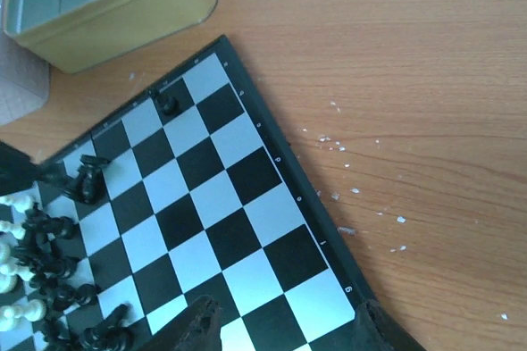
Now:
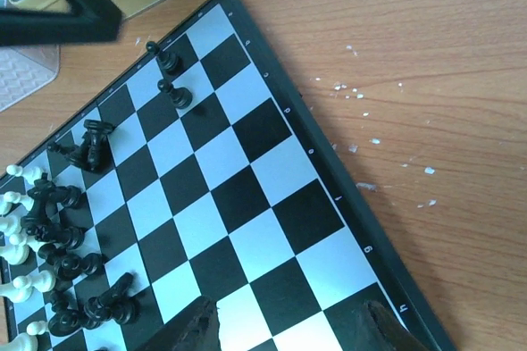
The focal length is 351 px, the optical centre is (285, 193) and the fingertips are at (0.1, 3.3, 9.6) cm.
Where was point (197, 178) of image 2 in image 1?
[192, 216]
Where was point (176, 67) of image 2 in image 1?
[172, 109]
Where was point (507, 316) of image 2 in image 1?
[463, 348]
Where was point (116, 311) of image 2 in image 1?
[111, 342]
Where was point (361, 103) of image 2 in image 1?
[343, 155]
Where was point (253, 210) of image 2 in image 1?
[245, 249]
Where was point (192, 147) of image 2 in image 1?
[187, 187]
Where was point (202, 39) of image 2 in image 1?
[198, 85]
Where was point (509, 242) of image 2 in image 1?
[465, 285]
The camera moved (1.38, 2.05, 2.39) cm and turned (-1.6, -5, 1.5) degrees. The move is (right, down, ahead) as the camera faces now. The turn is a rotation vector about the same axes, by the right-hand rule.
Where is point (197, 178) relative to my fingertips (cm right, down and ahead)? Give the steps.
In image 1: (192, 216)
Lens distortion: small
With the camera's turn undone = (192, 216) rotated by (1.6, 5, -1.5) degrees = (225, 208)
Disparity in y = 208 - 178 = 30 px
Pixels from centre = 208 - 193 = 15 px
Depth = (focal length * move down - pixels from centre * move ahead) / disparity = (351 * 2.05 - 15 * 2.39) / 30 = (719.55 - 35.85) / 30 = 683.7 / 30 = 22.8 cm
Right of the camera = (x - centre x) * depth / focal length = (197 - 285) * 22.8 / 351 = -5.7 cm
Down from the camera = (y - centre y) * depth / focal length = (178 - 193) * 22.8 / 351 = -1.0 cm
From the fingertips = (right, down, depth) - fingertips = (-5.7, -1.0, 22.8) - (0.1, 3.3, 9.6) = (-5.8, -4.3, 13.2) cm
Between the fingers? no
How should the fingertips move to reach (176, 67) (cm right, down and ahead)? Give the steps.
In image 1: (172, 109)
Lens distortion: small
With the camera's turn undone = (172, 109) rotated by (1.6, 5, -1.5) degrees = (202, 103)
Disparity in y = 103 - 67 = 36 px
Pixels from centre = 103 - 193 = -90 px
Depth = (focal length * move down - pixels from centre * move ahead) / disparity = (351 * 2.05 - (-90) * 2.39) / 36 = (719.55 - (-215.1)) / 36 = 934.65 / 36 = 26.0 cm
Right of the camera = (x - centre x) * depth / focal length = (176 - 285) * 26.0 / 351 = -8.1 cm
Down from the camera = (y - centre y) * depth / focal length = (67 - 193) * 26.0 / 351 = -9.3 cm
From the fingertips = (right, down, depth) - fingertips = (-8.1, -9.3, 26.0) - (0.1, 3.3, 9.6) = (-8.2, -12.6, 16.4) cm
Between the fingers? no
